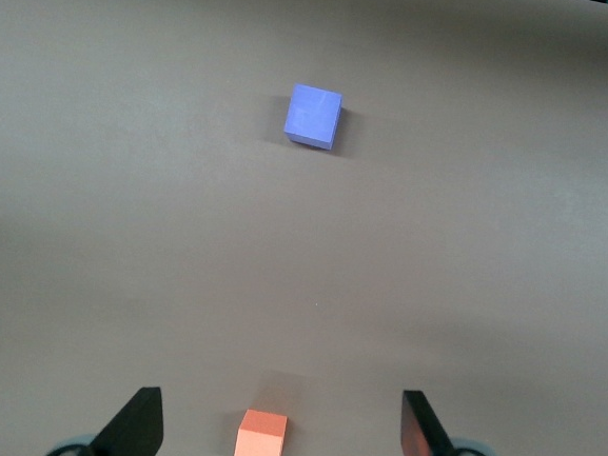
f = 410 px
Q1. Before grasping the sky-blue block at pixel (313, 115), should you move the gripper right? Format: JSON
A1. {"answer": true}

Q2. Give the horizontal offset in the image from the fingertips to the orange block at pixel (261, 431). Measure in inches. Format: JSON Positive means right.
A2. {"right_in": -2.1}

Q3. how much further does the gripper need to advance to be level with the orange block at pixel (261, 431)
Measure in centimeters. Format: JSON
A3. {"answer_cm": 36.5}

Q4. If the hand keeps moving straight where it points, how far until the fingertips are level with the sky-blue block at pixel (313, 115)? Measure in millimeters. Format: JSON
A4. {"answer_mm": 355}

